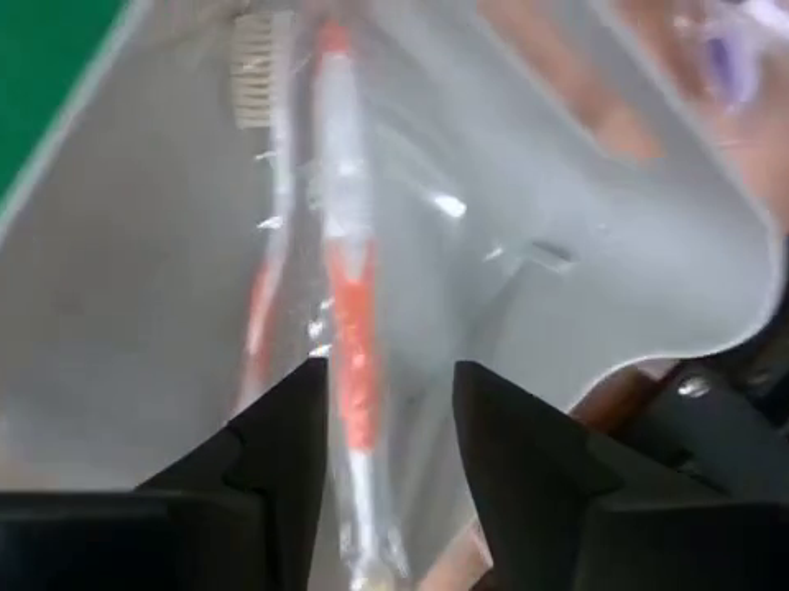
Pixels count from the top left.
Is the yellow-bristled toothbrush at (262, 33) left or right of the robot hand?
left

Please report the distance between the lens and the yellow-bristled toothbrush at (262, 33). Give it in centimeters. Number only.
14.3

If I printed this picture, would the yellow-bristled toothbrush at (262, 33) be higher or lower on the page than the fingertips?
higher

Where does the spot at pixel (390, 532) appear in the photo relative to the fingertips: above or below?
below

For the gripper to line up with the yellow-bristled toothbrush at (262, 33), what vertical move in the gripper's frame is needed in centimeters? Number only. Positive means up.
7.4

